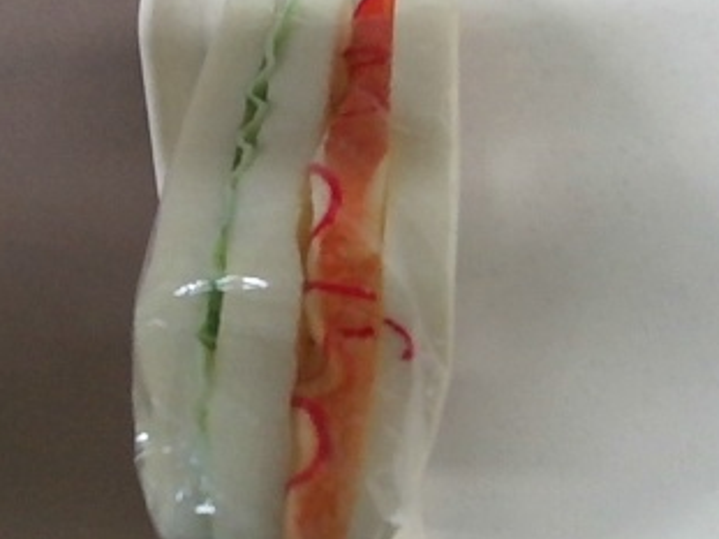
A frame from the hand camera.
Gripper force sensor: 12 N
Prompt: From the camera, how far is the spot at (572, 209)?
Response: Maybe 209 mm.

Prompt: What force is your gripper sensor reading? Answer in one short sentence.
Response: My gripper force sensor reads 12 N.

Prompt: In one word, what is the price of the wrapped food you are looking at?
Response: Unknown

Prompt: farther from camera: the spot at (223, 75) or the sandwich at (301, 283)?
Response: The spot at (223, 75) is deeper.

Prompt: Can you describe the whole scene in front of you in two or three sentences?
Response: I see a close-up of what looks like a sandwich in clear, shiny wrapping, with white bread and layers of green and orange-red filling. Thin bright pink-red strands show against the orange layer. The background is plain, brownish grey on the left and pale grey on the right.

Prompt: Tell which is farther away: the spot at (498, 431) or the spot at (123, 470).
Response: the spot at (123, 470)

